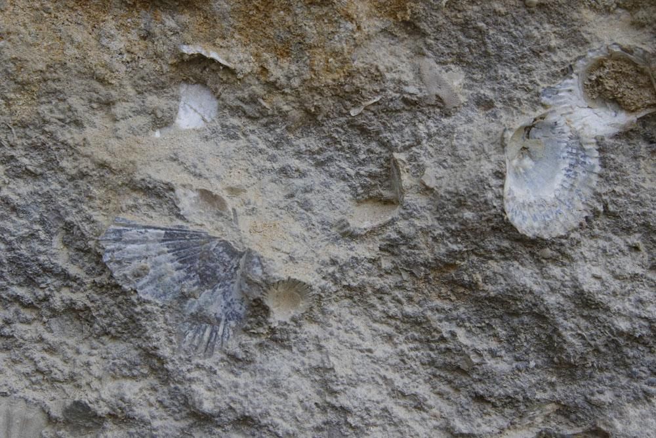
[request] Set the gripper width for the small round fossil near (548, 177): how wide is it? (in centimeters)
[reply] 3.0 cm.
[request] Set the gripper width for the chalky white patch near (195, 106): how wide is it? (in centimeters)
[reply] 1.3 cm.
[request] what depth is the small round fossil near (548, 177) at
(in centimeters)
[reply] 35.0 cm.
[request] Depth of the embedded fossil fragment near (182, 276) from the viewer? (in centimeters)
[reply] 34.2 cm.
